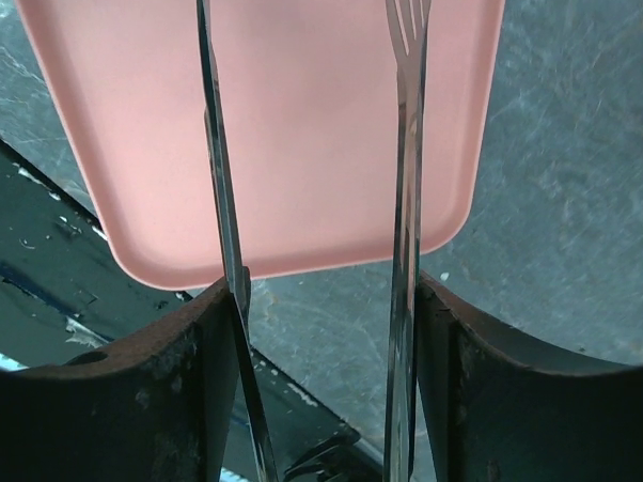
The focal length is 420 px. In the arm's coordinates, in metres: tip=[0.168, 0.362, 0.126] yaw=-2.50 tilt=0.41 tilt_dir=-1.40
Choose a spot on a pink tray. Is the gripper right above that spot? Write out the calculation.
Pink tray: at (306, 60)
Where the gripper would land: (288, 164)
Error right in the image ≈ 0.012 m
Error up in the image ≈ 0.057 m
Image right, in the arm's axes = (cos(yaw), sin(yaw)) = (cos(-2.50), sin(-2.50)) = (-0.801, -0.598)
Image up, in the arm's axes = (-sin(yaw), cos(yaw)) = (0.598, -0.801)
Move = error right × image right + error up × image up = 0.012 × (-0.801, -0.598) + 0.057 × (0.598, -0.801) = (0.024, -0.053) m
New position = tip + move = (0.168, 0.362) + (0.024, -0.053) = (0.192, 0.309) m
Length of the move = √(0.024² + (-0.053)²) = 0.058 m
Lined up (within 0.02 m)? 0.058 ≥ 0.02, so no
